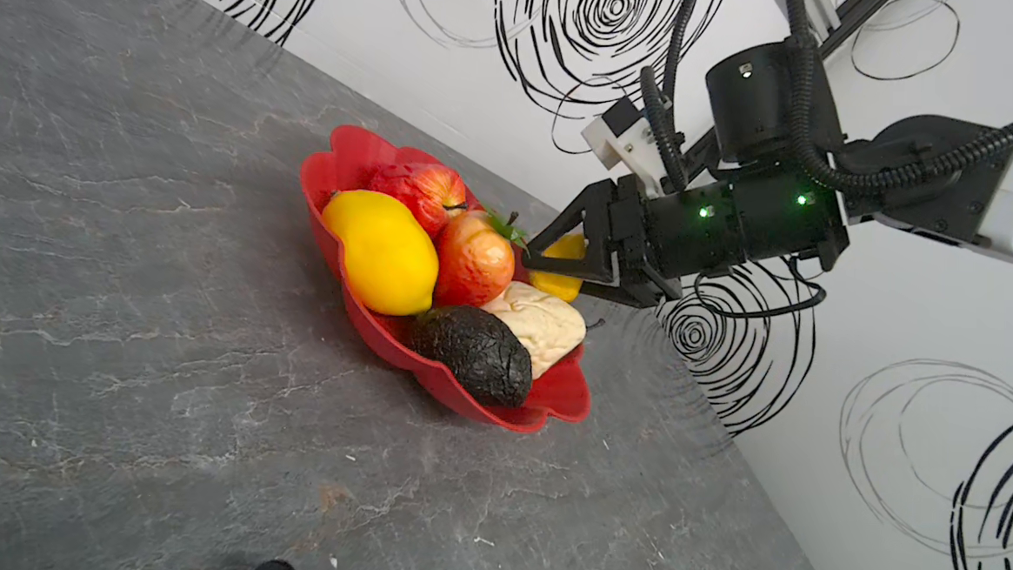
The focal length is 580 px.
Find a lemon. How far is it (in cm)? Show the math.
Location: (391, 259)
Opposite edges: (360, 190), (412, 314)
Size in pixels = √((412 - 360)² + (314 - 190)²) = 134 px
Actual size ≈ 7.9 cm
Depth = focal length · actual size / size in pixels = 580 · 7.9 / 134 = 34.2 cm
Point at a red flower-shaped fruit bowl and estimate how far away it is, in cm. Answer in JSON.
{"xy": [339, 169], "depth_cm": 39.7}
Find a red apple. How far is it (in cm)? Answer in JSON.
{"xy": [426, 187], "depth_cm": 40.3}
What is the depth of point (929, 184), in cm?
32.7
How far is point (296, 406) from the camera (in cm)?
29.9
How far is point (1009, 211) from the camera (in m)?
0.32
